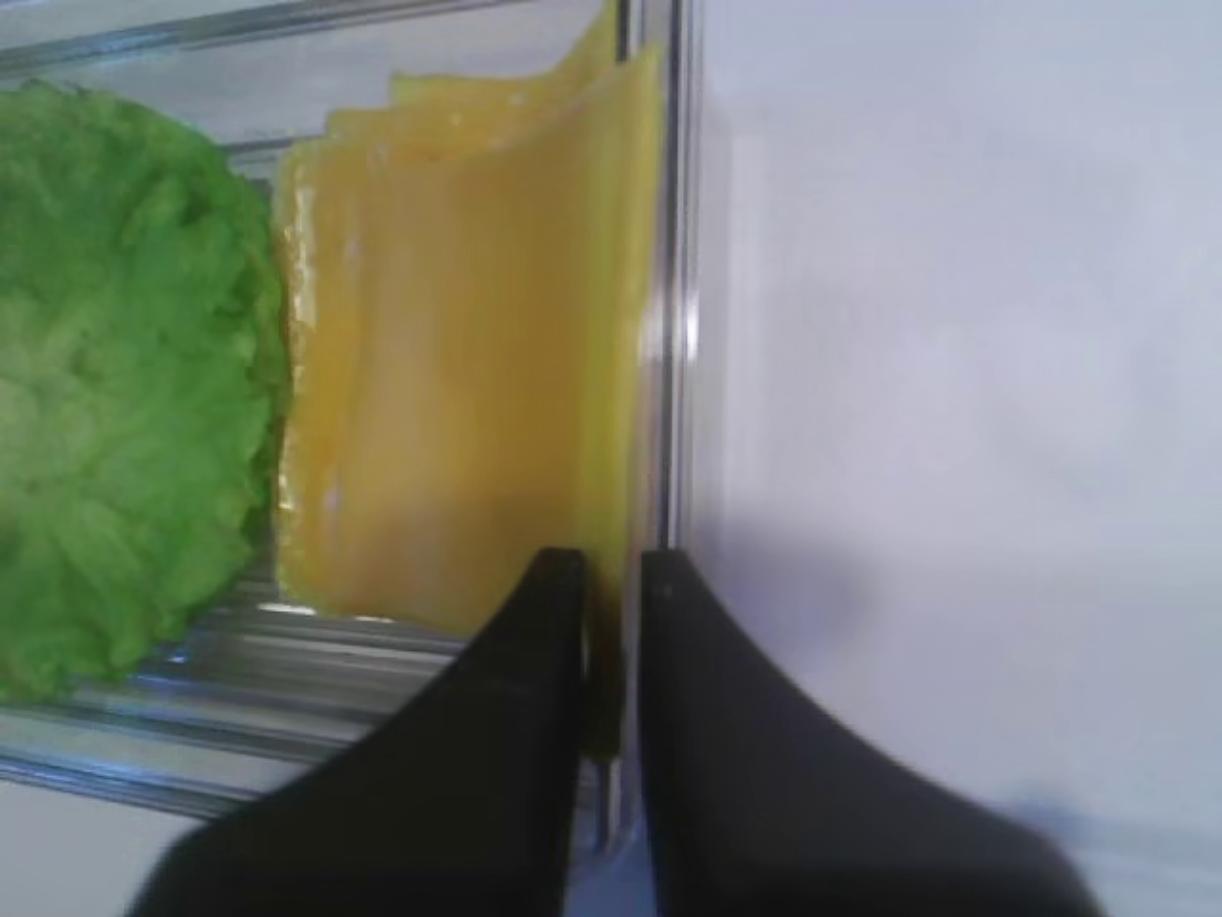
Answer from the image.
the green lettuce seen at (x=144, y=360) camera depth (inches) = 7.4
